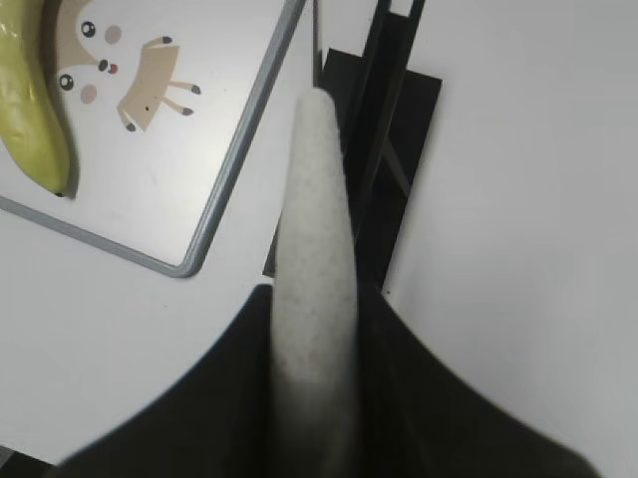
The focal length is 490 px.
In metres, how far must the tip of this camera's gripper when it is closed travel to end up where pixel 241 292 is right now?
0.214

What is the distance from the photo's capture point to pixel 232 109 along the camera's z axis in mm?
325

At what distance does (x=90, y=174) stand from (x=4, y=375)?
0.147m

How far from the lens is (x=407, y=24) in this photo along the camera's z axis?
20.6 centimetres

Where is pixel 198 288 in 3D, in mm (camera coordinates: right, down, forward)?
(-82, 45, 328)

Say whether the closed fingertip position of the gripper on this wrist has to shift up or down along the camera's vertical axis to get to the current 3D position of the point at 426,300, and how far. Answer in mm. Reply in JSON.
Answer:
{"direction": "down", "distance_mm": 27}

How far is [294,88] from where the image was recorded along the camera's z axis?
0.331 meters

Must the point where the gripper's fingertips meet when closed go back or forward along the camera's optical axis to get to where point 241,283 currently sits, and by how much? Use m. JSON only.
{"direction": "forward", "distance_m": 0.206}

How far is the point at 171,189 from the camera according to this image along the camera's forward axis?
12.79 inches

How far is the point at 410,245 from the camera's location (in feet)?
1.069

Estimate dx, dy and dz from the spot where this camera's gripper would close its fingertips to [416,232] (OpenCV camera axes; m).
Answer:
(0.065, -0.018, 0.205)

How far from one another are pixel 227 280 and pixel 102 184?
0.105 m

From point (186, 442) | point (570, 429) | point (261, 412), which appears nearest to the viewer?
point (186, 442)

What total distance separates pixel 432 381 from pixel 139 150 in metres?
0.294

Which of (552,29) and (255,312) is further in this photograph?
(552,29)

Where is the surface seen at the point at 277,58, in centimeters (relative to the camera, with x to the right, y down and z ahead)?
(-2.9, -10.8, 32.7)

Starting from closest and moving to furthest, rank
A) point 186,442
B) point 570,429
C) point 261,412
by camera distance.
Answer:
1. point 186,442
2. point 261,412
3. point 570,429

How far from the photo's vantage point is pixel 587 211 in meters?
0.323

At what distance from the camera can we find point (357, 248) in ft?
1.055

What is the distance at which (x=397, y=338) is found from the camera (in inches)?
3.58

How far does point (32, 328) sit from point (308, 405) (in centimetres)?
31.5

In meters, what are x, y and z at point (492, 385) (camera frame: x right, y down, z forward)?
(0.112, 0.108, 0.320)

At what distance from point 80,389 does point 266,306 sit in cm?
28.5

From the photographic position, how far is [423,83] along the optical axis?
0.325 meters

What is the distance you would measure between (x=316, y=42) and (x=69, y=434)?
0.309 m

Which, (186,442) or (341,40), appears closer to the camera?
(186,442)
